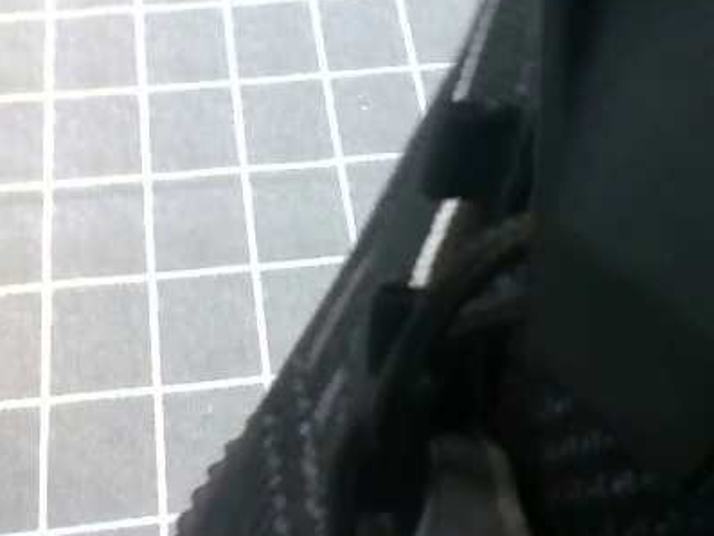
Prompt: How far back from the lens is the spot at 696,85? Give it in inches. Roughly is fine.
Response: 3 inches.

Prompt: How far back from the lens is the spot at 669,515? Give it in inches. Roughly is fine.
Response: 3 inches.

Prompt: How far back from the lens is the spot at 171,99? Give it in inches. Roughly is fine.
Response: 18 inches.

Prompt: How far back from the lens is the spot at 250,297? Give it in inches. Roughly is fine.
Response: 16 inches.

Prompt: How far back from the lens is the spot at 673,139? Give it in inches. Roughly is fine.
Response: 3 inches.

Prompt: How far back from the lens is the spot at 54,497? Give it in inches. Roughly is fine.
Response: 14 inches.

